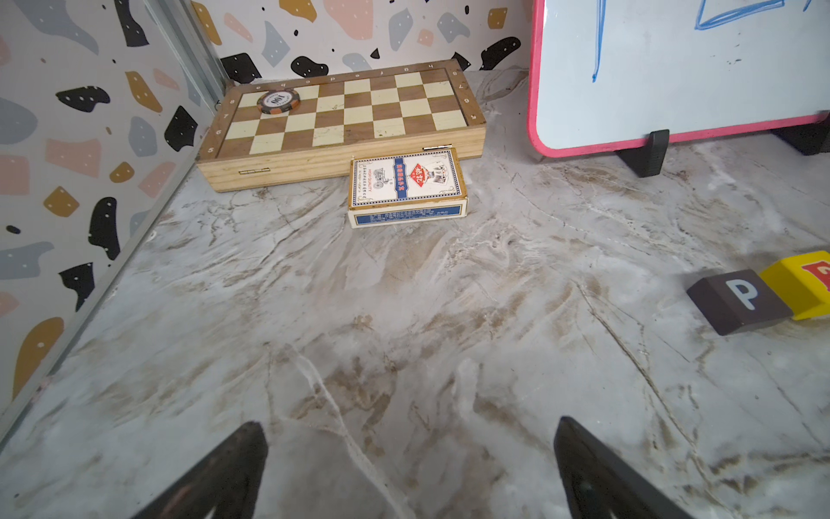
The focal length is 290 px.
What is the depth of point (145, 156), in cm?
31.9
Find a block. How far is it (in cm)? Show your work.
Pixel: (739, 305)
Edge pixels: (734, 272), (745, 330)
Size in the image = √((745 − 734)² + (330 − 272)²) = 59 px
True size ≈ 3.3 cm
Depth = focal length × true size / size in the image = 290 × 3.3 / 59 = 16.2 cm
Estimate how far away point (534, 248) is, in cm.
20.5
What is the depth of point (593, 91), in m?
0.21
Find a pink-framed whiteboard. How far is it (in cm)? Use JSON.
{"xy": [575, 62], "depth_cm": 20.3}
